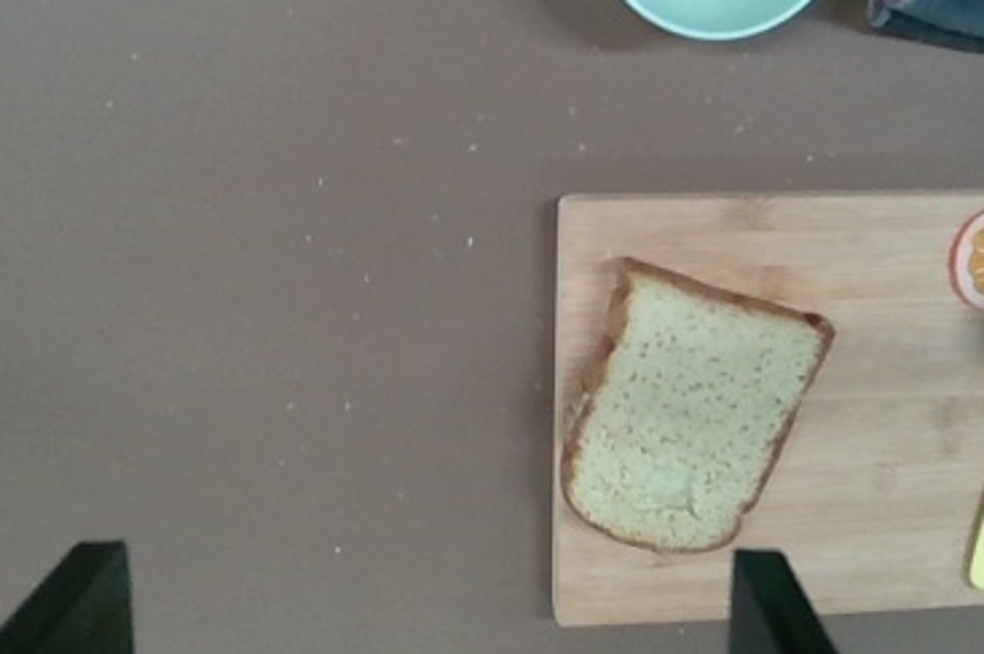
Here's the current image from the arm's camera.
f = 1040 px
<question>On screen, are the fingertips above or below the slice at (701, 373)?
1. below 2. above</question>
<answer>1</answer>
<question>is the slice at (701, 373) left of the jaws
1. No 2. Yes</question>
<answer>1</answer>
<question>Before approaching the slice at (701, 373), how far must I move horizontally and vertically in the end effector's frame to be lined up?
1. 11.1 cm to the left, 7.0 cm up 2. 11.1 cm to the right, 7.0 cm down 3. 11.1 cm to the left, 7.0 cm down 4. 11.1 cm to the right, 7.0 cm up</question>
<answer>2</answer>
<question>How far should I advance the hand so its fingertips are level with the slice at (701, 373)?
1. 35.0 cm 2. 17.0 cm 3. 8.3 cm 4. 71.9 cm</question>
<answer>1</answer>
